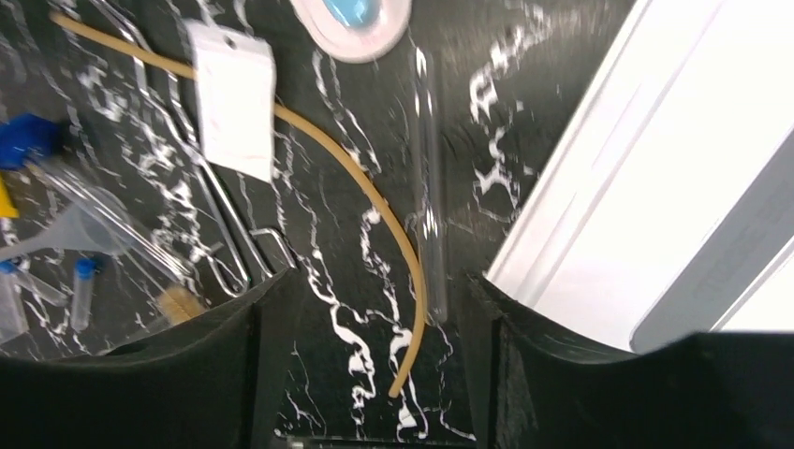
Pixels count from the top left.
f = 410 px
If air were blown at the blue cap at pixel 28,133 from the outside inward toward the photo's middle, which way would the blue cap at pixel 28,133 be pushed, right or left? Right
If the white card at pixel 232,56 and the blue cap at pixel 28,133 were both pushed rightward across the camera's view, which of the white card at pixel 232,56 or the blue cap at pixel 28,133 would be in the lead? The white card
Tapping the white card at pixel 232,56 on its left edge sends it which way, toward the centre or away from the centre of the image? Toward the centre
